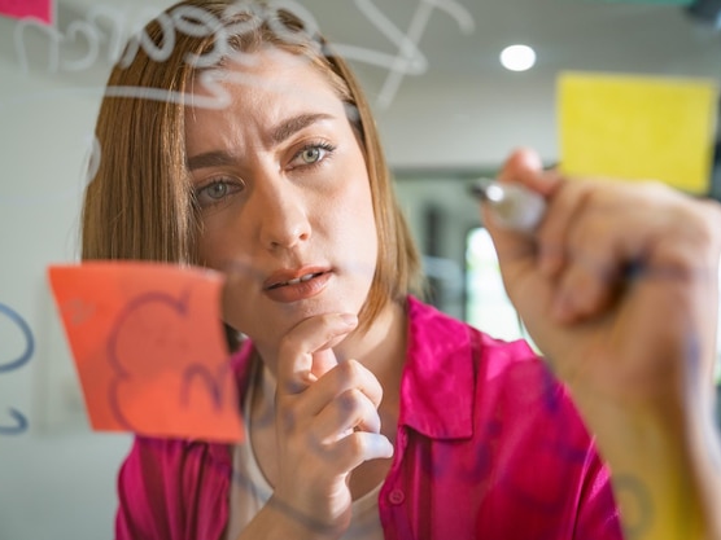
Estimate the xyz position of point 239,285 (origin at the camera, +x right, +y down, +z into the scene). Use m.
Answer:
(-0.08, 0.01, 0.48)

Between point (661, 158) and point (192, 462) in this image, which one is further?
point (192, 462)

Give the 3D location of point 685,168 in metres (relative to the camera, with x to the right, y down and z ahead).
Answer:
(0.19, -0.06, 0.44)

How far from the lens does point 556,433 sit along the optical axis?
0.47 metres

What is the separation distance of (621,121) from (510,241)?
0.35 ft

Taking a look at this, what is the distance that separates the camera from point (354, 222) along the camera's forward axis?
1.58 feet

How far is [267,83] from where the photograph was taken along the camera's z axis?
47 cm

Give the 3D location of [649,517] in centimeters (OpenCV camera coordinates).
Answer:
(16, 13, 41)

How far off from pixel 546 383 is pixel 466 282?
8 centimetres

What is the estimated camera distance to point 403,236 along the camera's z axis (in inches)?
19.8

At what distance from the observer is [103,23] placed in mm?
505

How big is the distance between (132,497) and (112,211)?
210 millimetres

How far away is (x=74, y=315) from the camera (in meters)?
0.49

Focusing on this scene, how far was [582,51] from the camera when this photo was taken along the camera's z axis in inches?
18.7

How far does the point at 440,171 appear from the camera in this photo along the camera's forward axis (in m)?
0.48

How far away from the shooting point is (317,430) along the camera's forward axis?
0.48 meters

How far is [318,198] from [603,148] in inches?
6.8

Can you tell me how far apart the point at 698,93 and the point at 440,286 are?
0.19m

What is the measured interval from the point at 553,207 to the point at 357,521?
235 mm
